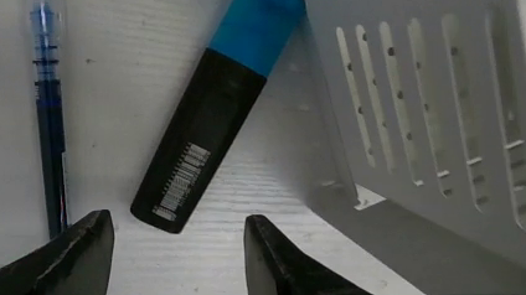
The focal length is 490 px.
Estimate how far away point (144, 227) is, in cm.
21.0
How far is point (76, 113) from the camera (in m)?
0.194
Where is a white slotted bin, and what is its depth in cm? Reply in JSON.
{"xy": [467, 120], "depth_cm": 10.8}
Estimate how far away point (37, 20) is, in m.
0.181
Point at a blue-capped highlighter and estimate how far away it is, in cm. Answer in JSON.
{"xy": [262, 16], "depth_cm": 18.5}
